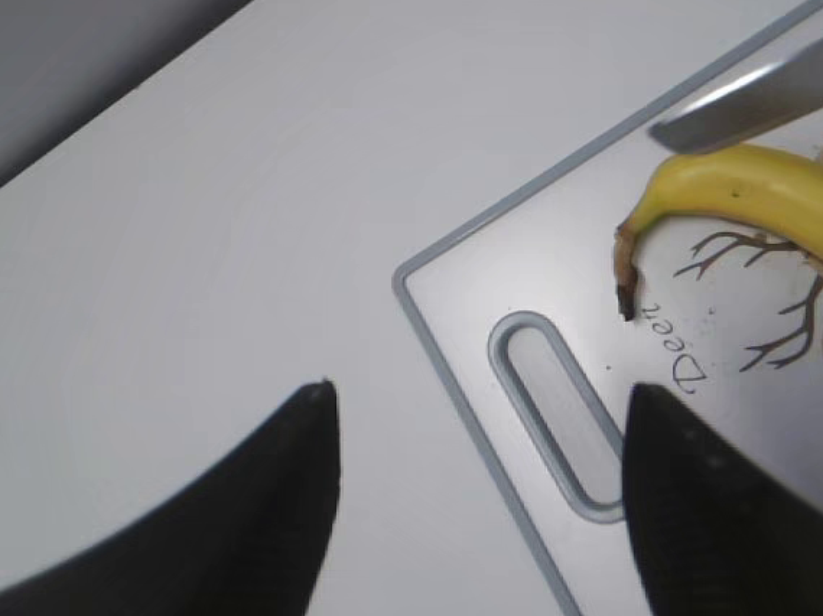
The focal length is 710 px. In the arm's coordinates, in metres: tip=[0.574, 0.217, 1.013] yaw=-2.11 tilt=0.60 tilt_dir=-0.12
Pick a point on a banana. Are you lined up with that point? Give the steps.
Banana: at (777, 191)
Where the gripper would land if lowered vertically: (603, 400)
Gap right in the picture ≈ 0.081 m
Gap up in the picture ≈ 0.091 m
Picture right, in the arm's axes = (cos(yaw), sin(yaw)) = (cos(-2.11), sin(-2.11)) = (-0.513, -0.858)
Picture up, in the arm's axes = (-sin(yaw), cos(yaw)) = (0.858, -0.513)
Move = gap right · picture right + gap up · picture up = 0.081 · (-0.513, -0.858) + 0.091 · (0.858, -0.513) = (0.037, -0.116) m
New position = tip + move = (0.574, 0.217) + (0.037, -0.116) = (0.611, 0.101) m
Distance to move = √(0.037² + (-0.116)²) = 0.122 m
Lined up (within 0.02 m)? 0.122 ≥ 0.02, so no
